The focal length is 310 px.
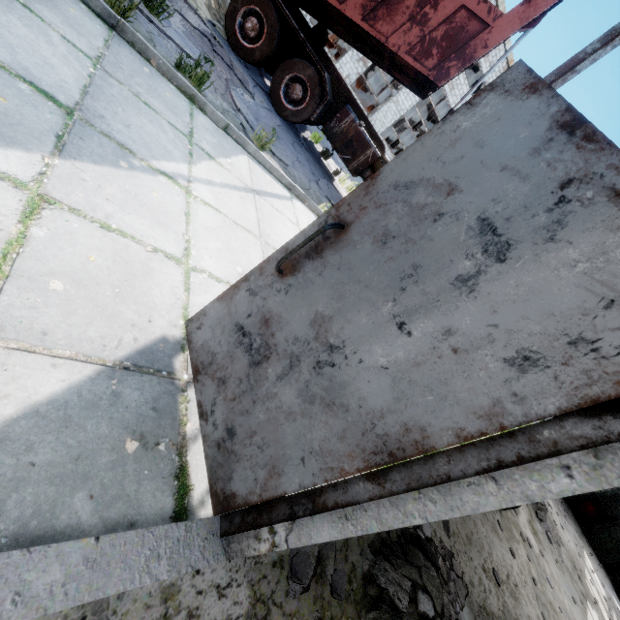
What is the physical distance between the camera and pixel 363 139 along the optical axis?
24.3 feet

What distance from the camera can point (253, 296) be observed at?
69.9 inches

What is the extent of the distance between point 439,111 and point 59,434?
4743 cm

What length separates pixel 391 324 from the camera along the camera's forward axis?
127 cm

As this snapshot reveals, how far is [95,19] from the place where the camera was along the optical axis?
3316mm

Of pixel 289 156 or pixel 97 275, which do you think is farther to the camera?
pixel 289 156

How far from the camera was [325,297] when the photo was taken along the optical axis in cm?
149

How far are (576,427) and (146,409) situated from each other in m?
1.91

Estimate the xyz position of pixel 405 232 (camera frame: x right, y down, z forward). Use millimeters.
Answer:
(403, -325, 1309)

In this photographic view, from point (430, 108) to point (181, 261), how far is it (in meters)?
47.3

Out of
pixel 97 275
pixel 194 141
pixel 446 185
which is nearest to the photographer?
pixel 446 185

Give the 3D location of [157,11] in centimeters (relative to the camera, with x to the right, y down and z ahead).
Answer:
(-221, -432, 448)

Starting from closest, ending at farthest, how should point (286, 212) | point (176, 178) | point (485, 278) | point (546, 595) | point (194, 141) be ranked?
point (485, 278)
point (176, 178)
point (194, 141)
point (286, 212)
point (546, 595)

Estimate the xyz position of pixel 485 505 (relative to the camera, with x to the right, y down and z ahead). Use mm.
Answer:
(573, 636, 1011)

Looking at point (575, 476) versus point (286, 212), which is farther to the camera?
point (286, 212)

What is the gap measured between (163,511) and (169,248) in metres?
1.82

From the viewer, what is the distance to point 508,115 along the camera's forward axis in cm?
116

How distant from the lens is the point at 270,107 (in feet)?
24.7

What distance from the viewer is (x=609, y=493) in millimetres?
14672

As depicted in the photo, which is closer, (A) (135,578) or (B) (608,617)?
(A) (135,578)

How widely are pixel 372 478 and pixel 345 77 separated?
2543 centimetres

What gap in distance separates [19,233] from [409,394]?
6.99 ft

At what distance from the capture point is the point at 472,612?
10.6 ft
